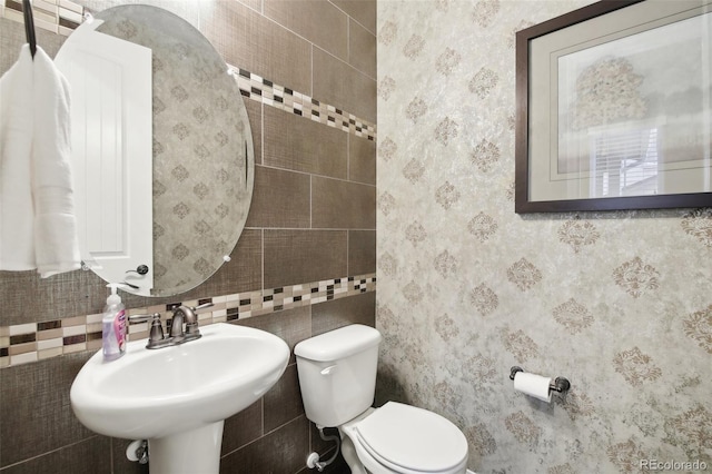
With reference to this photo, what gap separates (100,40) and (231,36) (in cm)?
42

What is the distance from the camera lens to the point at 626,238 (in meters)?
1.14

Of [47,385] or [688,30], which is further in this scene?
[688,30]

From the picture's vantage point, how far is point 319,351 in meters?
1.32

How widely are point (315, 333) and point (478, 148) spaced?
111 cm

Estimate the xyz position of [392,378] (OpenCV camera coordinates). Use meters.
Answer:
(0.20, 0.77, 1.78)

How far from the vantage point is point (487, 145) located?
143cm

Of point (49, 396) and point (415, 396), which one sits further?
point (415, 396)

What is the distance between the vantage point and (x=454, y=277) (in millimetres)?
1536

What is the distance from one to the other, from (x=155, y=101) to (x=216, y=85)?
222 millimetres

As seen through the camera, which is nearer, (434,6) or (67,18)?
(67,18)

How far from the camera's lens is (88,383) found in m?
0.72

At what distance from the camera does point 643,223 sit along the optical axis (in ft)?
3.64

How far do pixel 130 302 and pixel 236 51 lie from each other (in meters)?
0.94

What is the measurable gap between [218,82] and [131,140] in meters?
0.37

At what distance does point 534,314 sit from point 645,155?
26.6 inches

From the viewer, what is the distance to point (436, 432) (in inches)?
48.9

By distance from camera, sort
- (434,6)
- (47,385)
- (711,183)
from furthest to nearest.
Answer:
(434,6), (711,183), (47,385)

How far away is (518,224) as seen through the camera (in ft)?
4.44

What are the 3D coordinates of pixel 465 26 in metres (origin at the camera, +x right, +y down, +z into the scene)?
(0.50, -0.96, 1.49)

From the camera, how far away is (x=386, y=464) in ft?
3.63

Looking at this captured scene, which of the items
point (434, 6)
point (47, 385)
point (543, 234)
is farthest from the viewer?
point (434, 6)

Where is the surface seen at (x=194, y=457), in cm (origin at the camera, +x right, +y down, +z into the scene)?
(-43, 59, 87)
